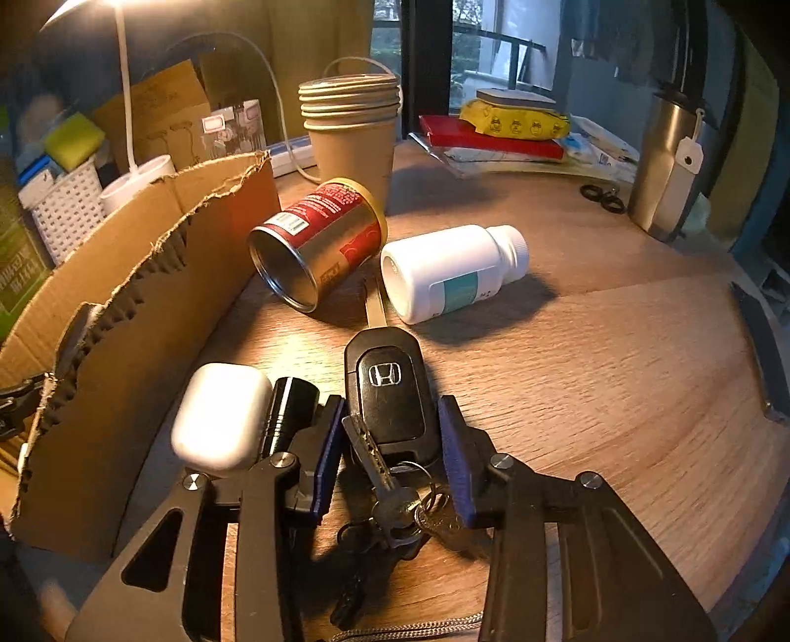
Which vertical edge of the picture, right or left, is nearest to the white earbud case @ 220,415?
Options: left | right
left
Once the photo is flipped left to right, which side of the frame holds the white earbud case @ 220,415, right or left?
Options: right | left
right
